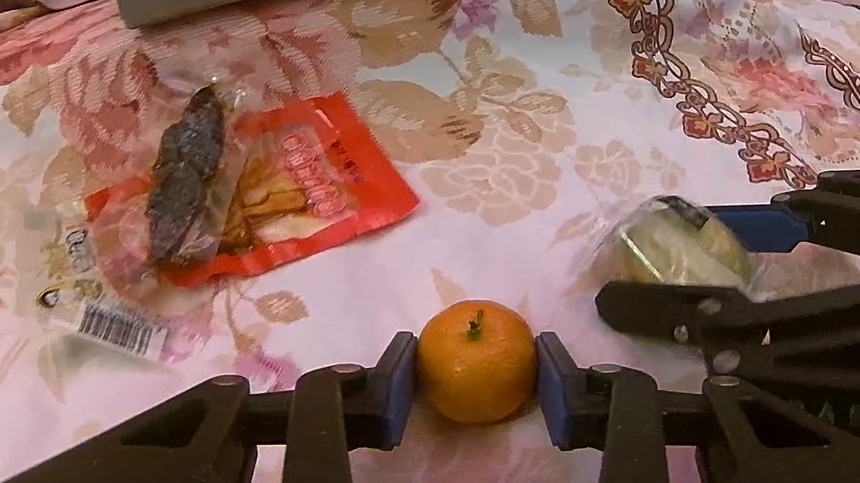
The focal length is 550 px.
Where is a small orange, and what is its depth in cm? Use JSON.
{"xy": [476, 350], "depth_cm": 13.6}
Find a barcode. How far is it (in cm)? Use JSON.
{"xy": [121, 331], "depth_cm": 15.0}
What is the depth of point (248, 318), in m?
0.17
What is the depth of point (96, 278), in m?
0.16
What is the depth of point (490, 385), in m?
0.13
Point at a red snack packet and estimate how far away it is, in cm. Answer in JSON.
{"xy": [315, 186], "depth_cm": 21.2}
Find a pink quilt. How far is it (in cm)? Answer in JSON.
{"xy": [533, 98], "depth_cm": 26.9}
